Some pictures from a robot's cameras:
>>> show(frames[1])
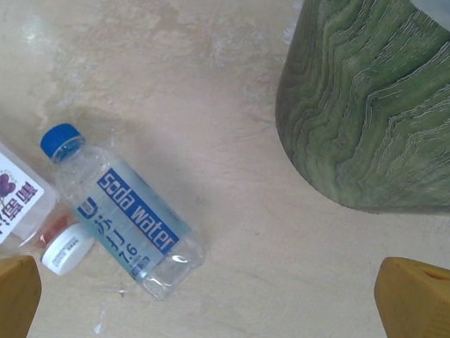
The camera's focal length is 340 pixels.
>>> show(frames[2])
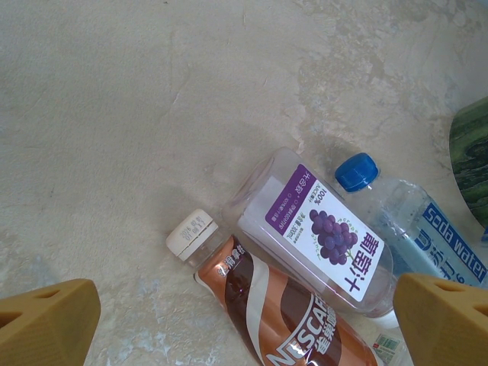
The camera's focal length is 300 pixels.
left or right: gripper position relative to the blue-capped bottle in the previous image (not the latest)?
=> right
